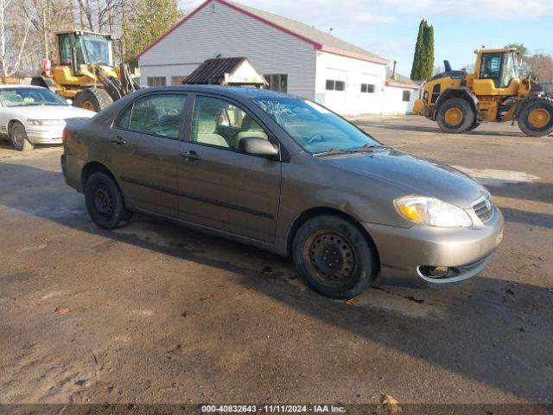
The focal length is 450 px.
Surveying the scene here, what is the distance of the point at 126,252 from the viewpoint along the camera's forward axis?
4.51 m

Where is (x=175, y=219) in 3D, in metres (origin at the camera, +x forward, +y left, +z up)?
(4.45, 0.99, -0.11)

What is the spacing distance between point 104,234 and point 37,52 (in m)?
65.1

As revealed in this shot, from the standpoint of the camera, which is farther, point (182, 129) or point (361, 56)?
point (361, 56)

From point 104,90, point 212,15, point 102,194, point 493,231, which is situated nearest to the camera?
point 493,231

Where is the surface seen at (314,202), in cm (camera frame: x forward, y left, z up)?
(347, -29, 4)

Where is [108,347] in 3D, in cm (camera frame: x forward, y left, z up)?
(285, 106, -88)

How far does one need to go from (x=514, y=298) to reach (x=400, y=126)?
2069 cm

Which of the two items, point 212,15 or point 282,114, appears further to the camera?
point 212,15

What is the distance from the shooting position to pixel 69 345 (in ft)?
9.41

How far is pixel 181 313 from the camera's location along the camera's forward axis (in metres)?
3.31

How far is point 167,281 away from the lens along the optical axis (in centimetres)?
384

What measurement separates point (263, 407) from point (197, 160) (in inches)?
93.6

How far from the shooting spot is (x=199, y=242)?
479 cm

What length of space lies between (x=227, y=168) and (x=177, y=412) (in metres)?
2.12

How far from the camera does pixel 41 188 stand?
721 cm

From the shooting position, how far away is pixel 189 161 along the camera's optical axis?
13.6 feet

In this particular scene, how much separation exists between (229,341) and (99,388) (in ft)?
2.70

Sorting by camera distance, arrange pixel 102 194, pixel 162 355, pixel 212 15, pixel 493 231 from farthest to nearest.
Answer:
pixel 212 15, pixel 102 194, pixel 493 231, pixel 162 355

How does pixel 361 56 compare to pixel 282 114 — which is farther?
pixel 361 56

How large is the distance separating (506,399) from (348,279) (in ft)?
4.28

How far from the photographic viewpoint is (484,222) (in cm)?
342

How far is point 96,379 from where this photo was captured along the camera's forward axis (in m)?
2.55
